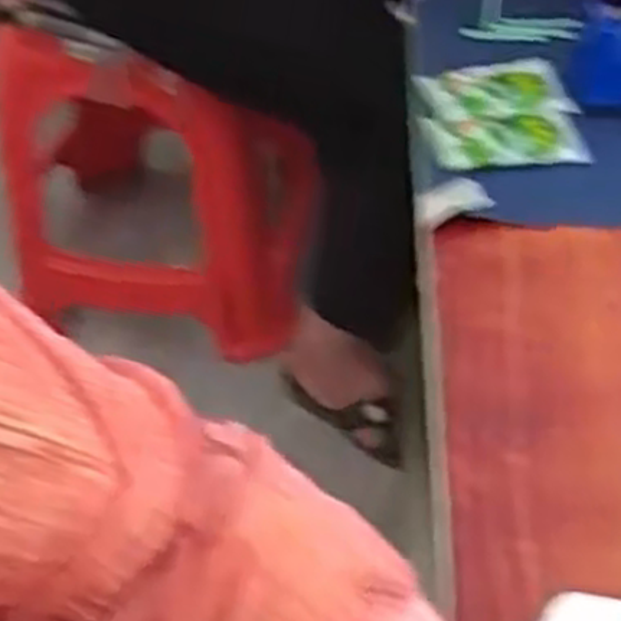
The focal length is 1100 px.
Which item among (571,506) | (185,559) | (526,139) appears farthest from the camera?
(526,139)

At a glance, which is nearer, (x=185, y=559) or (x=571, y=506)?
(x=185, y=559)

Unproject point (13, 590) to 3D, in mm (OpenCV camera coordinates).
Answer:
(-72, 68, 288)

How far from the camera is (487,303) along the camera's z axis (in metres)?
0.65

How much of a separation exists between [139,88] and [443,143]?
52.9 centimetres

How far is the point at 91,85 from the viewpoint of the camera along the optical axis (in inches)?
46.86

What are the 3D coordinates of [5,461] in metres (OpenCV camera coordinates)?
(-0.070, 0.035, 0.269)

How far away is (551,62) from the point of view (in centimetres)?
80.5

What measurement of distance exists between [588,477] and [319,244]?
0.80 metres

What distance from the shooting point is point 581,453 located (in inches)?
22.12

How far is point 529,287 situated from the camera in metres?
0.65

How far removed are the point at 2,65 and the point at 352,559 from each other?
101.4 cm

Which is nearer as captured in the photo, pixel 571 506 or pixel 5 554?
pixel 5 554

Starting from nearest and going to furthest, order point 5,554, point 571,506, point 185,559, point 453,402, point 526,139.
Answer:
1. point 5,554
2. point 185,559
3. point 571,506
4. point 453,402
5. point 526,139

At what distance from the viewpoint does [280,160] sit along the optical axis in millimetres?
1221

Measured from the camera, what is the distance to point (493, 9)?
2.720 ft

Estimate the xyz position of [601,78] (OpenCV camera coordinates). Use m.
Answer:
(0.209, -0.167, 0.765)

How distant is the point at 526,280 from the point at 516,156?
0.383ft

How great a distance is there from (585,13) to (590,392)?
0.32 meters

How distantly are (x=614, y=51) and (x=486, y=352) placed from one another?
0.28 meters

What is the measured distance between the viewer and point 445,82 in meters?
0.77

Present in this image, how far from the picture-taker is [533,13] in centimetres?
83.6

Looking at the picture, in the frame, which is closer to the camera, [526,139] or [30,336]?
[30,336]
